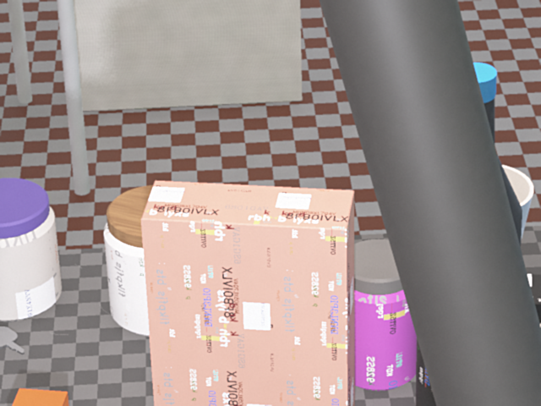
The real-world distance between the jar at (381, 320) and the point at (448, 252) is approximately 0.44 metres.
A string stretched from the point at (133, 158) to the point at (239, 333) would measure 2.23 metres.
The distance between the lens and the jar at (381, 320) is 1.50 metres.
